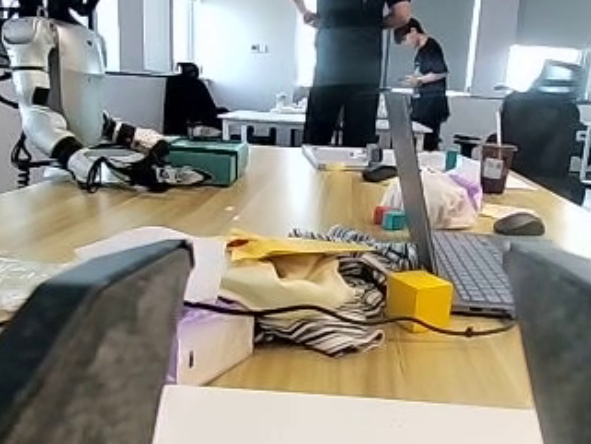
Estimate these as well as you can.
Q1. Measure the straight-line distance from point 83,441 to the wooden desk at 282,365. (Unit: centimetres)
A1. 42.7 cm.

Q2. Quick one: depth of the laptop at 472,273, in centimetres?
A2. 69.5 cm.

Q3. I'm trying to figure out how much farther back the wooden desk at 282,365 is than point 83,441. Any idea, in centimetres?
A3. 41.6 cm.

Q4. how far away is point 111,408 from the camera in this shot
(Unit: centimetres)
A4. 7.3 cm.

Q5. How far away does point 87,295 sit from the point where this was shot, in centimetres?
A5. 7.0 cm.

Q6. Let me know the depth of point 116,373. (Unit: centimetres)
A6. 7.4 cm.

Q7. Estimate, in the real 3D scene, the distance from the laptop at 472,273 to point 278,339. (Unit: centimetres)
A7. 29.6 cm.

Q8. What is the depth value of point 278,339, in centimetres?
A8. 52.8 cm.

